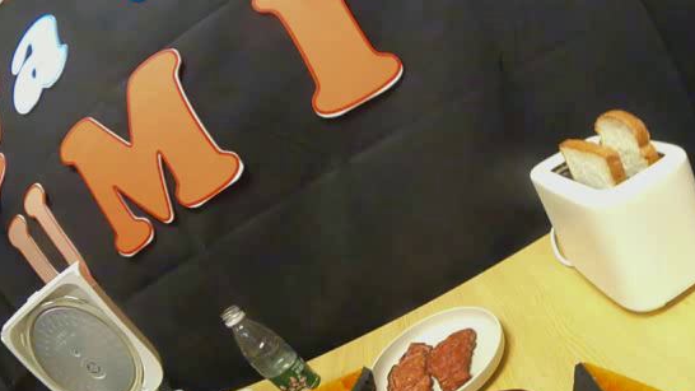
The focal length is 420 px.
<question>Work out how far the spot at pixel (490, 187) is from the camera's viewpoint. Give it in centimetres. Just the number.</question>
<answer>61.6</answer>
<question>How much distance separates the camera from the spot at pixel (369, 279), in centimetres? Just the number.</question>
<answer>68.4</answer>
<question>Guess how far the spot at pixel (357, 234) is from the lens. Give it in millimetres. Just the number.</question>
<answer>670</answer>
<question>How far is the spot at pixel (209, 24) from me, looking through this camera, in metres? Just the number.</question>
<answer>0.626</answer>
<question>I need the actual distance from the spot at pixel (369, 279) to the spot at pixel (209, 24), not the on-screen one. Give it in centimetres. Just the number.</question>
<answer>56.9</answer>
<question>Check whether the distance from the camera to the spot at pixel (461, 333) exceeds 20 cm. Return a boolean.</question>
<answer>True</answer>
